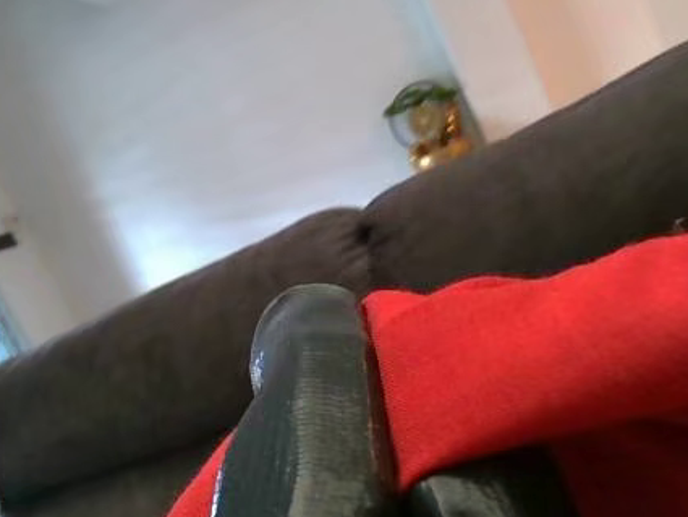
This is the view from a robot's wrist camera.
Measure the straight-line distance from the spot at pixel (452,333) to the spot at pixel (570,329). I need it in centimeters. approx. 1.1 cm
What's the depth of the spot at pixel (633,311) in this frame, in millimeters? approx. 61 mm
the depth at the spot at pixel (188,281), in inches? approx. 34.9 in
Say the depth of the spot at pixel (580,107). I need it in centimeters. approx. 76.9 cm
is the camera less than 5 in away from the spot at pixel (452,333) yes
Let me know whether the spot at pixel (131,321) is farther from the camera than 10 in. yes
